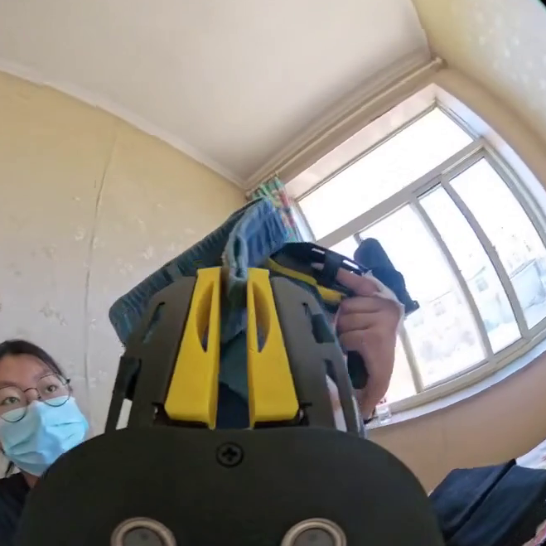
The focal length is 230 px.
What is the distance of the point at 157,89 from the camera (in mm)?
976

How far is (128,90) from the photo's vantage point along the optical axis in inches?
35.36

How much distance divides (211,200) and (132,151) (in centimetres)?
54.5

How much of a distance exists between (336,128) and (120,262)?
5.228 ft

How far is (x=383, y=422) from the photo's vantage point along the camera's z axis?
3.351 feet

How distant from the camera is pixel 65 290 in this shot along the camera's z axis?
0.450 meters

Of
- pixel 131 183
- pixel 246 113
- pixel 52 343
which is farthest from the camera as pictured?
pixel 246 113

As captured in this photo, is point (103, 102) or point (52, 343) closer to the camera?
point (52, 343)

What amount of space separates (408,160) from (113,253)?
1.812m

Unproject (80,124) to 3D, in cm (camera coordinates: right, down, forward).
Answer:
(-85.1, -71.8, 70.3)

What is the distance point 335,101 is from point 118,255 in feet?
5.687

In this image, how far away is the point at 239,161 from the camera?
1.669m

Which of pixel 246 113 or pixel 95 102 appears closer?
pixel 95 102

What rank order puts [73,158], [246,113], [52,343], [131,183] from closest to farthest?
[52,343] < [73,158] < [131,183] < [246,113]

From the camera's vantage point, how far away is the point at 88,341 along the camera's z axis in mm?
451

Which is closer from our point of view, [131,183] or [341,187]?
[131,183]

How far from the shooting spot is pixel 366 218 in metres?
1.465

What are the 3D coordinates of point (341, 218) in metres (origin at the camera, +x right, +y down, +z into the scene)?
(0.495, -0.382, 1.619)

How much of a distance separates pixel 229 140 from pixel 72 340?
60.97 inches

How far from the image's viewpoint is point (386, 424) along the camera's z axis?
3.221 ft

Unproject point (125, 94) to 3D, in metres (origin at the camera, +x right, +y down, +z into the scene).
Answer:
(-0.770, -1.037, 0.905)

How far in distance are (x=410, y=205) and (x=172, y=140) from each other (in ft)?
5.158

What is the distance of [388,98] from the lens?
1281 mm
